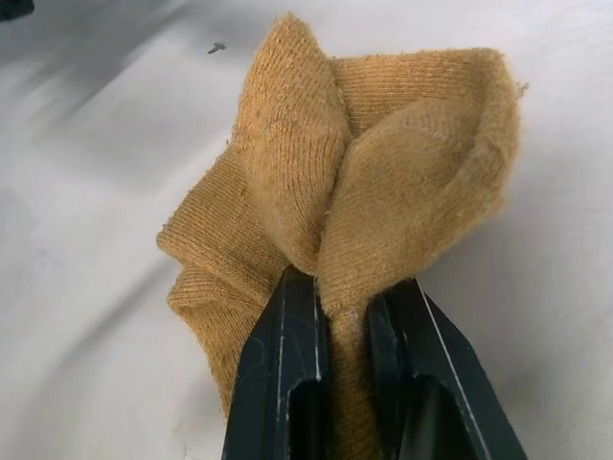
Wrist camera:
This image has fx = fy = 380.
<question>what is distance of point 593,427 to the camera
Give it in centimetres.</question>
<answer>Maybe 7.6 centimetres.</answer>
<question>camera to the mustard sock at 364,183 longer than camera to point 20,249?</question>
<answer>No</answer>
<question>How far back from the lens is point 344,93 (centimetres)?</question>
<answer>It's roughly 9.7 centimetres from the lens.</answer>
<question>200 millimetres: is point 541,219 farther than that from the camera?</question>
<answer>No</answer>
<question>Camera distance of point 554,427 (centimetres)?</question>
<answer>Maybe 7.7 centimetres.</answer>
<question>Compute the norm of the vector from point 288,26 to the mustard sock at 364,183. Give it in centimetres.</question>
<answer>Just about 4.3 centimetres.</answer>
